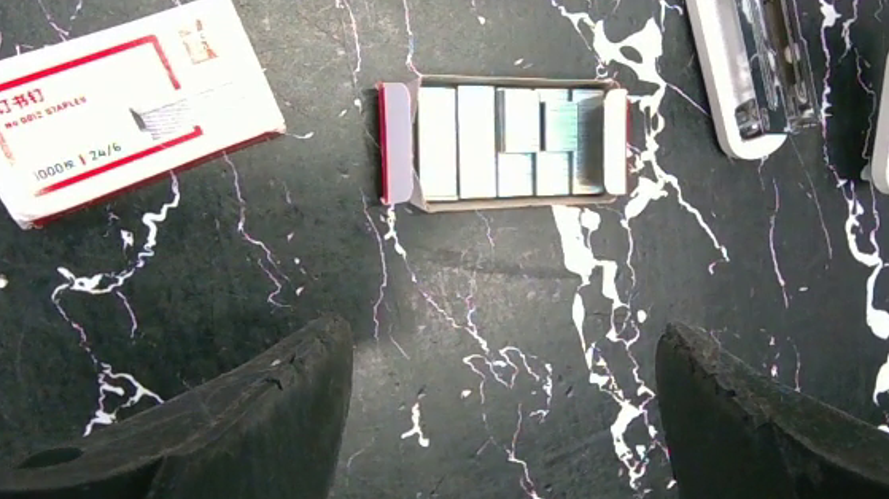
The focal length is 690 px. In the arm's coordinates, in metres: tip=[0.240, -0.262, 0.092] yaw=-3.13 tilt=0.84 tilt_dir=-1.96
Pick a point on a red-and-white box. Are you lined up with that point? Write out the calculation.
Red-and-white box: pixel (96, 112)
Where the gripper would land if lowered straight down: (407, 280)
Offset right in the picture ≈ -0.082 m
Offset up in the picture ≈ 0.049 m
Picture right, in the arm's axes = (cos(yaw), sin(yaw)) = (cos(-3.13), sin(-3.13)) = (-1.000, -0.012)
Picture up, in the arm's axes = (-sin(yaw), cos(yaw)) = (0.012, -1.000)
Move = offset right × picture right + offset up × picture up = -0.082 × (-1.000, -0.012) + 0.049 × (0.012, -1.000) = (0.083, -0.048) m
Target = tip + move = (0.240, -0.262) + (0.083, -0.048) = (0.323, -0.310) m
Length of the move = √(0.083² + (-0.048)²) = 0.096 m
Lined up (within 0.02 m)? 0.096 ≥ 0.02, so no
